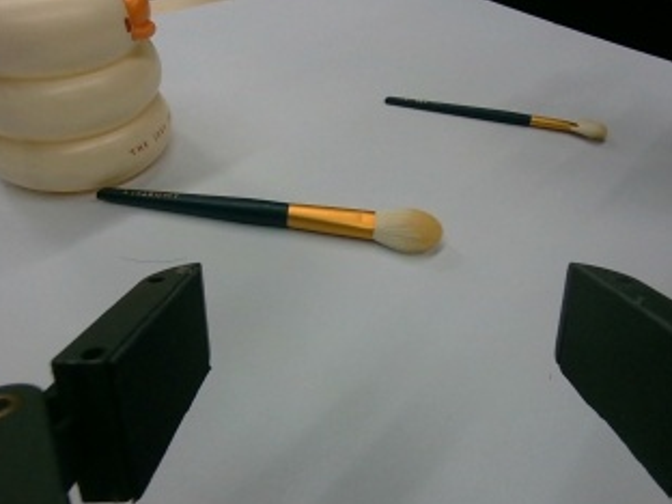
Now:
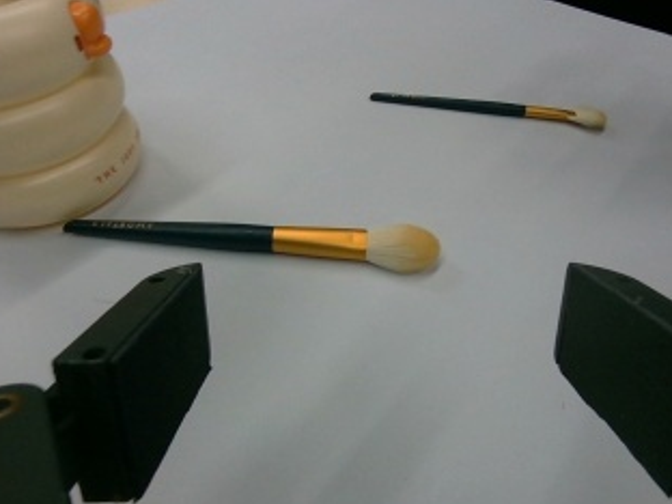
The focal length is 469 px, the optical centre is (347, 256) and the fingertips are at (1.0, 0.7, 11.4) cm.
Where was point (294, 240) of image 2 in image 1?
[307, 217]
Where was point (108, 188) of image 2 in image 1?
[140, 161]
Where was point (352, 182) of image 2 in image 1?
[364, 172]
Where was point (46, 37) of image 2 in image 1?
[100, 16]
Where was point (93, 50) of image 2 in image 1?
[139, 33]
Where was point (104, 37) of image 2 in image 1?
[149, 23]
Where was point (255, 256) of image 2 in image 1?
[270, 230]
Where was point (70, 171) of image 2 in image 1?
[107, 142]
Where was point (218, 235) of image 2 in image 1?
[238, 209]
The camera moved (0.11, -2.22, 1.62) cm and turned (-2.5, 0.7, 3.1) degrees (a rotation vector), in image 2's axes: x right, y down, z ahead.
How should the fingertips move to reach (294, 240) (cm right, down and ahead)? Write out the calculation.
Match in image 1: (307, 217)
Lens distortion: small
Without the rotation = (307, 217) rotated by (2.5, -0.7, -3.1) degrees = (298, 199)
Parallax in y = 199 - 240 = -41 px
Pixels from centre = 199 - 256 = -57 px
Depth = (focal length * move down - pixels from centre * move ahead) / parallax = (469 * (-2.22) - (-57) * 1.62) / (-41) = (-1041.18 - (-92.34)) / (-41) = -948.84 / (-41) = 23.1 cm
Right of the camera = (x - centre x) * depth / focal length = (294 - 347) * 23.1 / 469 = -2.6 cm
Down from the camera = (y - centre y) * depth / focal length = (240 - 256) * 23.1 / 469 = -0.8 cm
Offset = (right, down, depth) - fingertips = (-2.6, -0.8, 23.1) - (1.0, 0.7, 11.4) = (-3.6, -1.5, 11.7) cm
Would closing now pinch that exact spot? no
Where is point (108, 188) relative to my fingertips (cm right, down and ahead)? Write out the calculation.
Match in image 1: (140, 161)
Lens distortion: small
Without the rotation = (140, 161) rotated by (2.5, -0.7, -3.1) degrees = (126, 151)
Parallax in y = 151 - 188 = -37 px
Pixels from centre = 151 - 256 = -105 px
Depth = (focal length * move down - pixels from centre * move ahead) / parallax = (469 * (-2.22) - (-105) * 1.62) / (-37) = (-1041.18 - (-170.1)) / (-37) = -871.08 / (-37) = 23.5 cm
Right of the camera = (x - centre x) * depth / focal length = (108 - 347) * 23.5 / 469 = -12.0 cm
Down from the camera = (y - centre y) * depth / focal length = (188 - 256) * 23.5 / 469 = -3.4 cm
Offset = (right, down, depth) - fingertips = (-12.0, -3.4, 23.5) - (1.0, 0.7, 11.4) = (-13.0, -4.1, 12.1) cm
Would closing now pinch that exact spot? no
